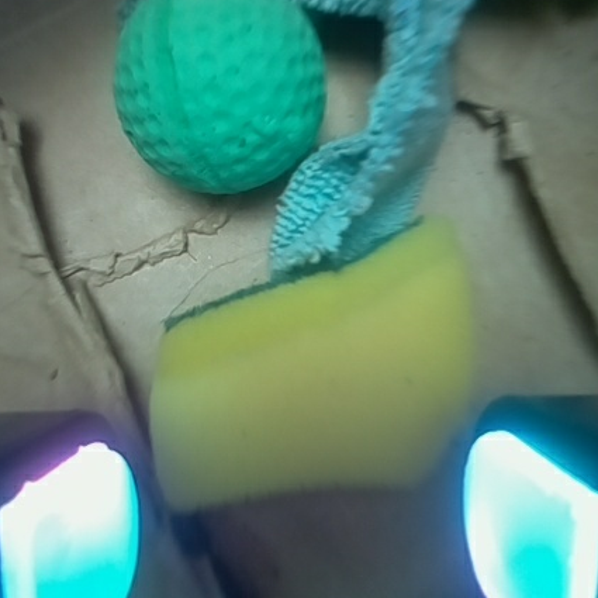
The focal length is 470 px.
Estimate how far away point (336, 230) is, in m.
0.09
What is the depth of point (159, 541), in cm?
9.7
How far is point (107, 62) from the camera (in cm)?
10.5
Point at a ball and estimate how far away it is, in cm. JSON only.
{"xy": [220, 68], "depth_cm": 7.0}
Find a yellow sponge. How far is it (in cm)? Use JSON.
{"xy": [304, 345], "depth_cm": 9.2}
